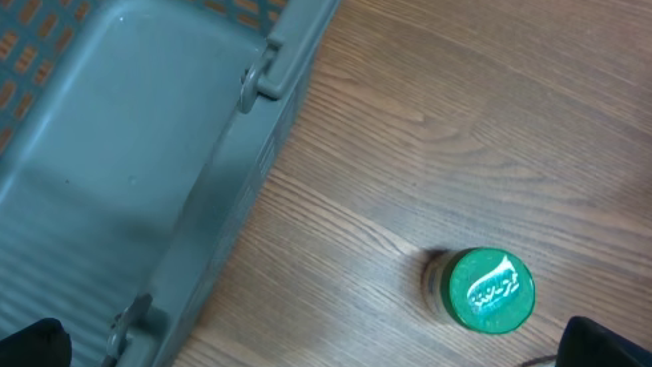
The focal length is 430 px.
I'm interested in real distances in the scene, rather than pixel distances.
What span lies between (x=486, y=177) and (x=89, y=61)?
0.420m

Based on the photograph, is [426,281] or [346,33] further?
[346,33]

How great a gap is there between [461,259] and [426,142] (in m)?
0.145

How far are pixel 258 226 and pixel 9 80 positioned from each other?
0.259 metres

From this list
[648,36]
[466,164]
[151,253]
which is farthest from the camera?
[648,36]

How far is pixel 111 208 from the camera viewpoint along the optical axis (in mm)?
404

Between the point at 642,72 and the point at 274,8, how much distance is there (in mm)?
383

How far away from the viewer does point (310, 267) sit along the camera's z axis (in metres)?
0.413

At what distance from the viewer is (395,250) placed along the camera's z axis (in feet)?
1.375

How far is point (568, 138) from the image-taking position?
1.471 ft

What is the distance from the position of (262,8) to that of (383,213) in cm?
22.1

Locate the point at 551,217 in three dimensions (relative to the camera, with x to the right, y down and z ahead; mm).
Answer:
(218, 33, 431)

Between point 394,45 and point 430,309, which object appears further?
point 394,45

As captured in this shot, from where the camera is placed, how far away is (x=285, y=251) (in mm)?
415

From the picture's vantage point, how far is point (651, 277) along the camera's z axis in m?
0.423

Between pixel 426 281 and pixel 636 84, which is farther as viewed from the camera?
pixel 636 84

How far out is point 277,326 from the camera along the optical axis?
40.1 cm

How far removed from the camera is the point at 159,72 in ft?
1.426

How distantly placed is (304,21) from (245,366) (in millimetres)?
335

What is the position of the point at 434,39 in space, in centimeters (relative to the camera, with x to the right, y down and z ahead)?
(11.4, -15.2, 46.5)

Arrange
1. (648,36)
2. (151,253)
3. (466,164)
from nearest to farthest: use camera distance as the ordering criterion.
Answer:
(151,253)
(466,164)
(648,36)

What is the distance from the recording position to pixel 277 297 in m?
0.406

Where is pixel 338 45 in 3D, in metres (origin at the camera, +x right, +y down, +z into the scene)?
(0.013, -0.145, 0.460)
